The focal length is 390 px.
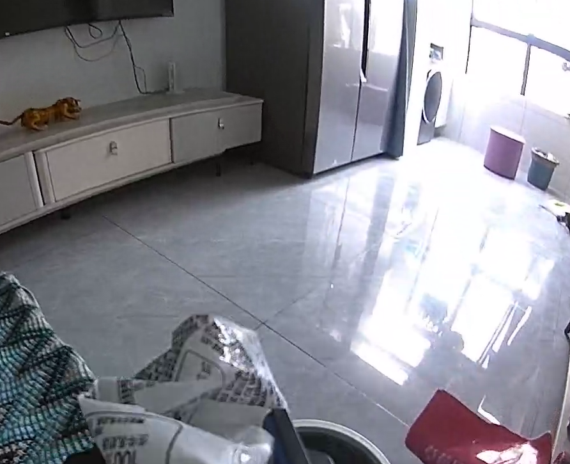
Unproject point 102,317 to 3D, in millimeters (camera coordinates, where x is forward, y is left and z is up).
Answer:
(996, 509, -231)

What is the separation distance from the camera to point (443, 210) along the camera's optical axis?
200.2cm

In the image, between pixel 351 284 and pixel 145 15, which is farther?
pixel 145 15

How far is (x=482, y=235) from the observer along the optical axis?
6.006ft

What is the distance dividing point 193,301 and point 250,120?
119.2cm

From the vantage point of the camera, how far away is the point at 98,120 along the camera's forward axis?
4.500 feet

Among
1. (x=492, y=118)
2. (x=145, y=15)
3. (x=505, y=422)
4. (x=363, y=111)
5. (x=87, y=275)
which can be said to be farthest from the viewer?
(x=492, y=118)

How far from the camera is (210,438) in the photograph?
77 millimetres

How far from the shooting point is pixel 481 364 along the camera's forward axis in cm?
103.8

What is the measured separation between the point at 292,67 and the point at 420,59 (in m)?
1.190

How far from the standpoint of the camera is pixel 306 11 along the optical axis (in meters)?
1.680

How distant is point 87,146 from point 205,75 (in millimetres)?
929

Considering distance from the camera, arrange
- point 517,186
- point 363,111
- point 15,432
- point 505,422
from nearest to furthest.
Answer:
point 15,432 < point 505,422 < point 363,111 < point 517,186

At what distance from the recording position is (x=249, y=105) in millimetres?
1943

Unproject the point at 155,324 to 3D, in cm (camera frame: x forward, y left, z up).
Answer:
(100.8, 35.2, -24.8)

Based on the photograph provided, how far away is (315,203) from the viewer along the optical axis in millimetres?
1815

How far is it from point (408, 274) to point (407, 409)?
2.020ft

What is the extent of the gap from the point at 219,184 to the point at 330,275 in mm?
817

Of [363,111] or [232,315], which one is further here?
[363,111]

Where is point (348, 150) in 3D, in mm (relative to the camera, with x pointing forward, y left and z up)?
(2233, -377, 475)

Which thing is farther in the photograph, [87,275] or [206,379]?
[87,275]

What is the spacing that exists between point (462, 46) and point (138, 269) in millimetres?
3629

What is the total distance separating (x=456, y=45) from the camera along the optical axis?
3.242 metres
